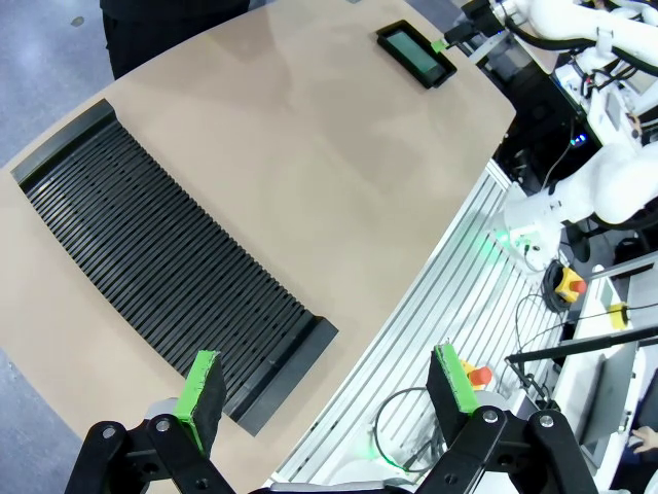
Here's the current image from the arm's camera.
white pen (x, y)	not in this picture
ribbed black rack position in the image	(166,269)
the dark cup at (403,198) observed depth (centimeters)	no dark cup in this image
